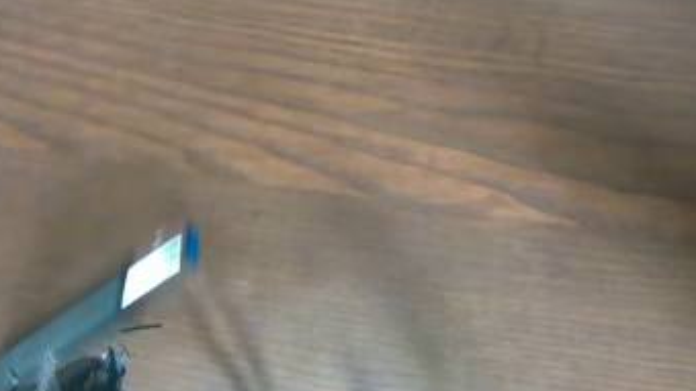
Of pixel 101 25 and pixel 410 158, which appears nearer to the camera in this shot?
pixel 410 158

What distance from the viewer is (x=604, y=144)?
0.320 meters

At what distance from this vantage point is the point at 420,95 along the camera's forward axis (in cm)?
35.0

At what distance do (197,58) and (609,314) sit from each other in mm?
260

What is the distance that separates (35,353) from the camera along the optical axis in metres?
0.356

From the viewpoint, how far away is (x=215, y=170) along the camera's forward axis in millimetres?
363

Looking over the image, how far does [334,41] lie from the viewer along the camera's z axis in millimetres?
371

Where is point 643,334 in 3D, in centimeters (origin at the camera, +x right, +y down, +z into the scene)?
(13.6, 6.4, 29.1)

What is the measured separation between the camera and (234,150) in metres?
0.365

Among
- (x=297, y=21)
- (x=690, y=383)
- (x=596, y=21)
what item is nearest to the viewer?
(x=690, y=383)

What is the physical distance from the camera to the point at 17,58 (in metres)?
0.413

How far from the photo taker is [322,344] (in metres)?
0.324

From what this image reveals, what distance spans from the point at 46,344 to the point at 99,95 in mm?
137

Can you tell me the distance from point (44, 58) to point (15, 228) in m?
0.101

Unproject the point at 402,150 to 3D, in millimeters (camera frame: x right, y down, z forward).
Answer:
(29, -23, 343)

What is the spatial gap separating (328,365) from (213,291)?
0.070 meters

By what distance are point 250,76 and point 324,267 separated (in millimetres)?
116

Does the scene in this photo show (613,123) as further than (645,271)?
Yes

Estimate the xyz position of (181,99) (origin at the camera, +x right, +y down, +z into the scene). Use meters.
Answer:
(-0.090, -0.053, 0.381)

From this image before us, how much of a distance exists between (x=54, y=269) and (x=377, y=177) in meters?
0.175

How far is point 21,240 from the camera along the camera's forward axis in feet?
1.236

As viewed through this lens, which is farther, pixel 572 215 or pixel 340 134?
pixel 340 134

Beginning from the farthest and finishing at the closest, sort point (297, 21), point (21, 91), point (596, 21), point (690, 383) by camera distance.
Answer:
point (21, 91)
point (297, 21)
point (596, 21)
point (690, 383)
